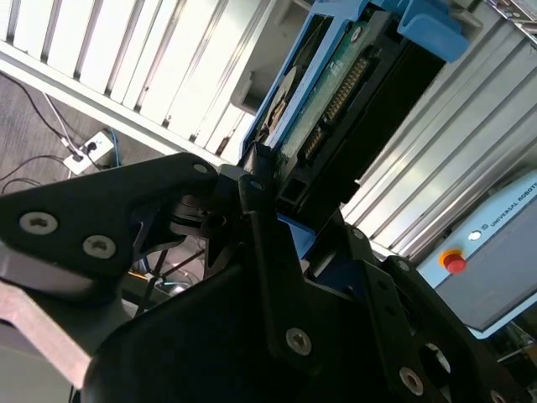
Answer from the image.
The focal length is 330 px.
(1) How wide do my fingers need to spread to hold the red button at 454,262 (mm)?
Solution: 32 millimetres
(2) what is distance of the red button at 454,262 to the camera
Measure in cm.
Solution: 48.8 centimetres
